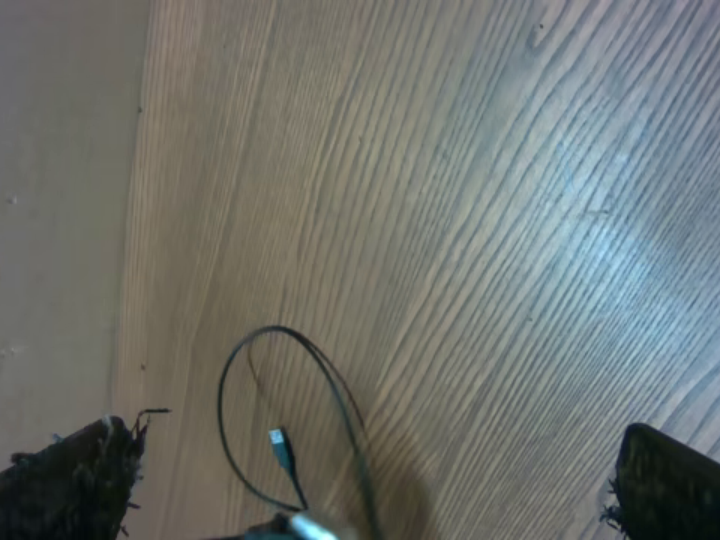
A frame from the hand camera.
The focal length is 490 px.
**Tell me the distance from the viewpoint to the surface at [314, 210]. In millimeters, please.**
403

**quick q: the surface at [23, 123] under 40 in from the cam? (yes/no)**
yes

